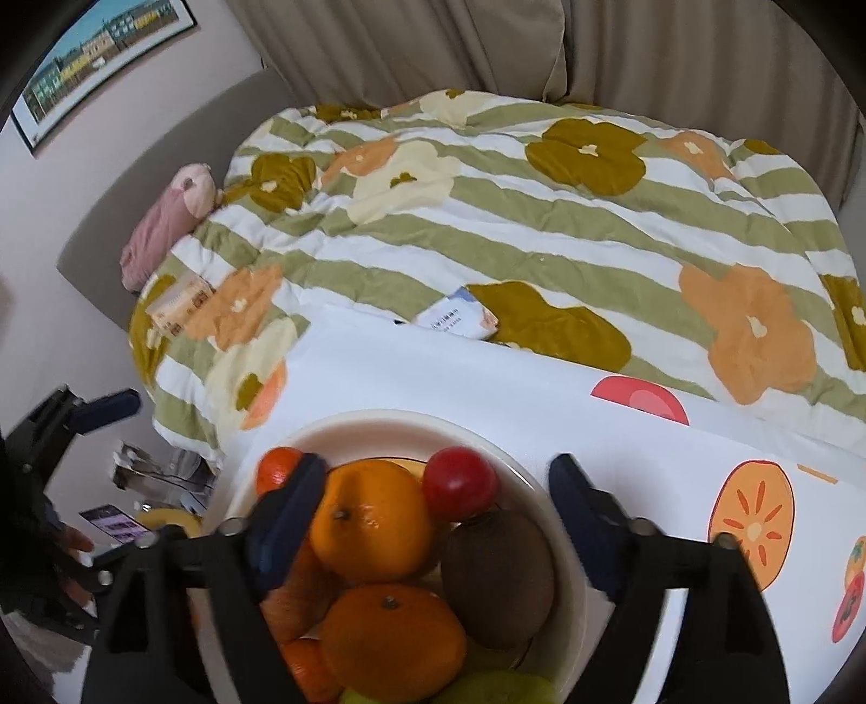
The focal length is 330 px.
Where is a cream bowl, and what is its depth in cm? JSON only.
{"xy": [565, 578], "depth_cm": 11.1}
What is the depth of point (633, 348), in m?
0.355
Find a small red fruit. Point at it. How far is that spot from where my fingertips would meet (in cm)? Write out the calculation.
Where the fingertips would meet: pixel (436, 462), depth ≈ 12.9 cm
Small red fruit: pixel (459, 482), depth ≈ 12.8 cm
Ahead = object depth - fingertip depth = 12.8 - 12.9 = -0.1 cm
Right of the fingertips ≈ 0.9 cm
Down from the fingertips ≈ 0.9 cm
Straight-line distance = √(ahead² + right² + down²) = √((-0.1)² + 0.9² + 0.9²) = 1.3 cm
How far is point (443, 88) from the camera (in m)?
0.796
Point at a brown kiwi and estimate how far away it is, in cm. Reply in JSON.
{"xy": [496, 577], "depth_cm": 11.1}
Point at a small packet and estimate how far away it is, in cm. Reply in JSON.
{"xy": [458, 317], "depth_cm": 43.9}
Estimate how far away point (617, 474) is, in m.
0.152
